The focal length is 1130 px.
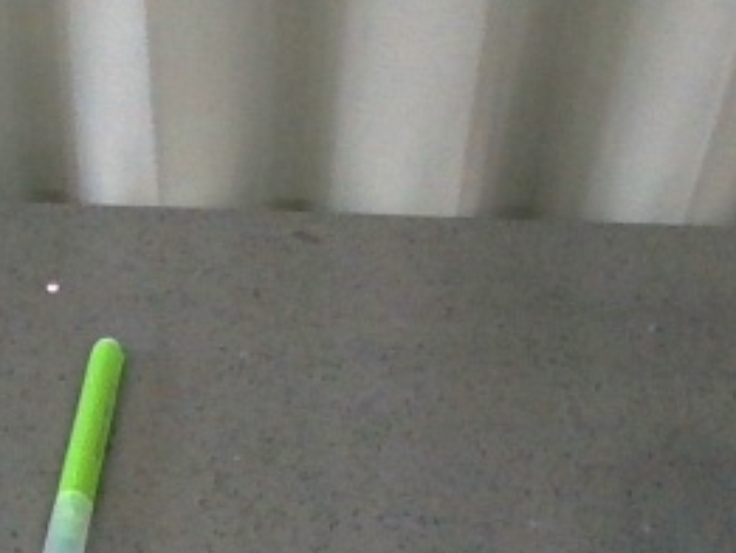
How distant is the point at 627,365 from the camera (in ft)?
1.844

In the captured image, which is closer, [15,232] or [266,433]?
[266,433]

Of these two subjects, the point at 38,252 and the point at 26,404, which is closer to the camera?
the point at 26,404

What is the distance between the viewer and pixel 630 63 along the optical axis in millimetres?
635

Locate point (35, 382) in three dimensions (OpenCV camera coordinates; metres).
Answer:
(-0.154, 0.049, 0.514)

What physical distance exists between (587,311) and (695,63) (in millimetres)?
150

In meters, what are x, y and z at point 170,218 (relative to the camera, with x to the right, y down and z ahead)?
(-0.113, -0.033, 0.638)

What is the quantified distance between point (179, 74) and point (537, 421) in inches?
10.18

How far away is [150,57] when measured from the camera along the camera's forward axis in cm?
58.0

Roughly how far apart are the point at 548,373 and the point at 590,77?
0.641 ft

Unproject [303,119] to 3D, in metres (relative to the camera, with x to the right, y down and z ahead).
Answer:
(-0.038, -0.092, 0.653)

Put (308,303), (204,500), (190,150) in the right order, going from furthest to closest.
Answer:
(190,150)
(308,303)
(204,500)

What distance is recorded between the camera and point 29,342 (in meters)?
0.536

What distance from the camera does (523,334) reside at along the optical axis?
0.576 metres

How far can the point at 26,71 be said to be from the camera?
0.631m

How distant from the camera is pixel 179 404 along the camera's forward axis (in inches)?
20.07

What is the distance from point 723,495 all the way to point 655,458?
0.032 metres

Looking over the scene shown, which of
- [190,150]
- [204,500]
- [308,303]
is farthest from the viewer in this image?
[190,150]

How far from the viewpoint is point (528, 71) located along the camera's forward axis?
25.42 inches

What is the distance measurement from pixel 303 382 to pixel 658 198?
0.869 ft

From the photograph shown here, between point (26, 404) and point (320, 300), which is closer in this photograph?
point (26, 404)

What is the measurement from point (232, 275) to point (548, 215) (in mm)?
221

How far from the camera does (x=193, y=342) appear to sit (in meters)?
0.548
